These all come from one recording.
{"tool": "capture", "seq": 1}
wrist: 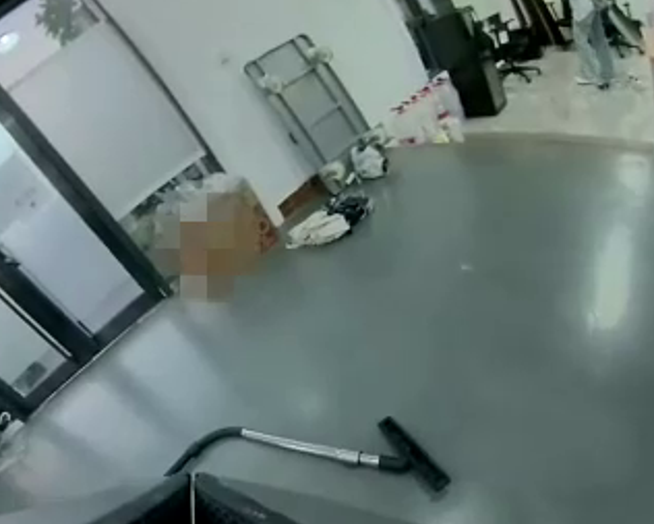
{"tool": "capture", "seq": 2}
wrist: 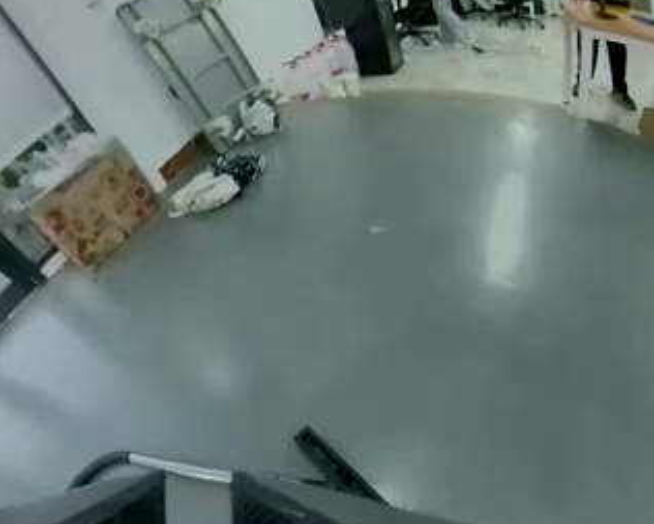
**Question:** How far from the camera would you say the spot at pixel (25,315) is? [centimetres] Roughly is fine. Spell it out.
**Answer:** one hundred twenty-one centimetres

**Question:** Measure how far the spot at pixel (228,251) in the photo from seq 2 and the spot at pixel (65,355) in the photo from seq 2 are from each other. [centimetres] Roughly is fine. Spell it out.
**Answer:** eighty-three centimetres

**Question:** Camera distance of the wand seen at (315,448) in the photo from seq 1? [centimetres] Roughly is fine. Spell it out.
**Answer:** eighty-five centimetres

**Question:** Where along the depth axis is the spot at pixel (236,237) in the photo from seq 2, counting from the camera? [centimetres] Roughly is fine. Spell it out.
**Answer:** one hundred twenty-seven centimetres

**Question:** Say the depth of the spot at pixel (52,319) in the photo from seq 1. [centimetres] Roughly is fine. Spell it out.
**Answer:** one hundred fifty-seven centimetres

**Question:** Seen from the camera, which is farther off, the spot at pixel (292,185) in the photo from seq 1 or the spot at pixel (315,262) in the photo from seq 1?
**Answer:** the spot at pixel (292,185) in the photo from seq 1

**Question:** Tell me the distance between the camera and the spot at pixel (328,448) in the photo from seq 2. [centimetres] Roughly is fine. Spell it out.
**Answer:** sixty-one centimetres

